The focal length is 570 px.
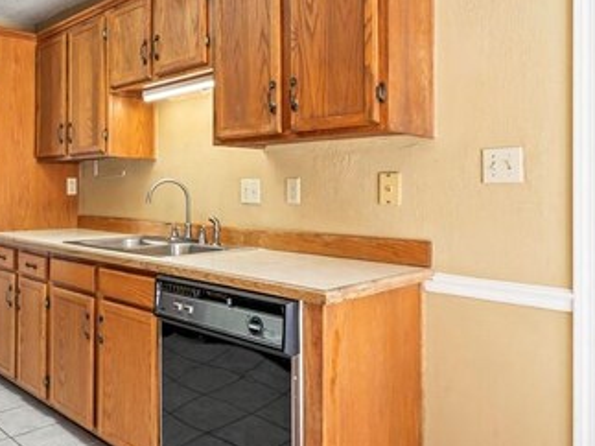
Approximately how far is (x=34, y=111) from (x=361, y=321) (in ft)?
8.90

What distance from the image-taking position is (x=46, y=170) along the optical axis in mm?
3574

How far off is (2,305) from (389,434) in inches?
90.8

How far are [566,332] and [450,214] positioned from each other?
19.4 inches

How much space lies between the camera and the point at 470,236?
82.6 inches

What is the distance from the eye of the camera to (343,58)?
1982 millimetres

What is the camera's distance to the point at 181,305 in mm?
2050

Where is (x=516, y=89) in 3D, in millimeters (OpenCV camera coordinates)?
(682, -435, 2004)

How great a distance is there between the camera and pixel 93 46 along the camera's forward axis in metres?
3.00

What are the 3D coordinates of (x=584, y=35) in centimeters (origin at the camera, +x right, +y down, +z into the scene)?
(82, -56, 187)

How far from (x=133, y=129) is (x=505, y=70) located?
191 centimetres

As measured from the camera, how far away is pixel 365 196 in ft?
7.69

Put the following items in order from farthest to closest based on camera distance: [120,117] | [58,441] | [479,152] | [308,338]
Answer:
1. [120,117]
2. [58,441]
3. [479,152]
4. [308,338]

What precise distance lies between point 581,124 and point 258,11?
1145 millimetres

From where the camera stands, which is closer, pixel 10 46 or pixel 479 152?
pixel 479 152

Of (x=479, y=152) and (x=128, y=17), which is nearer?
(x=479, y=152)

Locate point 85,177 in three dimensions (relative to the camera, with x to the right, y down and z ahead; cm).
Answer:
(-147, -31, 373)

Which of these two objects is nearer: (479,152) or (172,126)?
(479,152)

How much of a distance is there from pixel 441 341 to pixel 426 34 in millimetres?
1082

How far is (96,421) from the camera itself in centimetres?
246

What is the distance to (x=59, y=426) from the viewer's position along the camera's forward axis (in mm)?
2665

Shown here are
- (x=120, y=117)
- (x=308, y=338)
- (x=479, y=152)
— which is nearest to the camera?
(x=308, y=338)

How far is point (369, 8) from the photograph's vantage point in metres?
1.91
